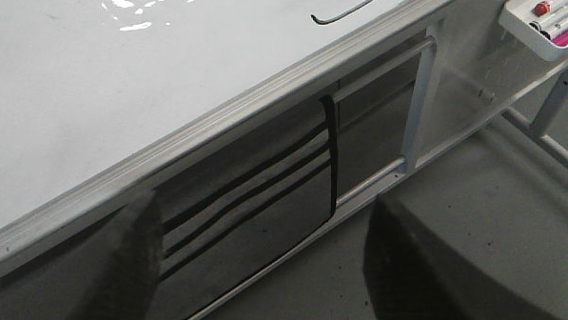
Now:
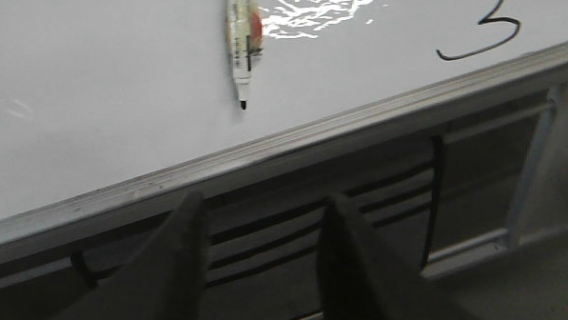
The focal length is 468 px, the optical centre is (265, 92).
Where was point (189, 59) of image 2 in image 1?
[7, 82]
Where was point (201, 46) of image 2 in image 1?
[19, 62]
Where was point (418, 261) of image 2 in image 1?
[327, 210]
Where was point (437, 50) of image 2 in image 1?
[312, 16]
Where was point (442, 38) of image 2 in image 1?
[316, 1]
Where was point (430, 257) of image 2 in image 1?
[337, 203]
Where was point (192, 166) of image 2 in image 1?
[45, 212]
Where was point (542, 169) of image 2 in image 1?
[428, 100]
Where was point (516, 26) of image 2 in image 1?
out of view
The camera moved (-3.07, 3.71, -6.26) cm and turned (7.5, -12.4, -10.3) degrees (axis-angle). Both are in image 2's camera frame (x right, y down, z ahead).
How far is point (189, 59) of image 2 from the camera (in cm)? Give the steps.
Same point in image 1: (7, 82)
Lens distortion: small
Corrected for the turn = (7, 82) rotated by (-7.5, 12.4, 10.3) degrees = (126, 108)
Shift in x = 126 - 189 = -63 px
Pixels from centre = 126 - 265 = -139 px
Depth = (focal length · move right - pixels from centre · move ahead) / shift = (468 · (-3.07) - (-139) · (-6.26)) / (-63) = (-1436.76 - 870.14) / (-63) = -2306.9 / (-63) = 36.6 cm
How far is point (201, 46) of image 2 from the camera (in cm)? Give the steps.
Same point in image 1: (19, 62)
Lens distortion: small
Corrected for the turn = (19, 62) rotated by (-7.5, 12.4, 10.3) degrees = (140, 92)
Shift in x = 140 - 201 = -61 px
Pixels from centre = 140 - 265 = -125 px
Depth = (focal length · move right - pixels from centre · move ahead) / shift = (468 · (-3.07) - (-125) · (-6.26)) / (-61) = (-1436.76 - 782.5) / (-61) = -2219.26 / (-61) = 36.4 cm
